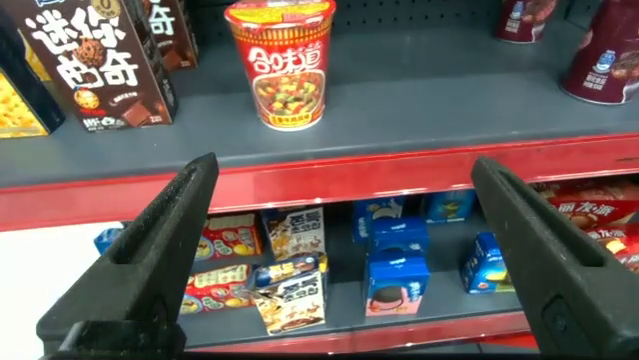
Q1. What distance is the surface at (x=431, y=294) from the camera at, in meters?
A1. It's roughly 0.613 m from the lens.

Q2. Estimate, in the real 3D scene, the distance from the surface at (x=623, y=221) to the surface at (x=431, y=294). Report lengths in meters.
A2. roughly 0.389 m

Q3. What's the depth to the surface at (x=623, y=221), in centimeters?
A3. It's about 62.8 cm away.

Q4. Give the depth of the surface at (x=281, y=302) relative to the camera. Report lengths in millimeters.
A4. Roughly 519 mm.

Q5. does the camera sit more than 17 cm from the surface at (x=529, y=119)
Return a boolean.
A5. True

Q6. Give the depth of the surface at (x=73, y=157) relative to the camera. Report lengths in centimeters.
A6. The surface at (x=73, y=157) sits about 31.8 cm away.

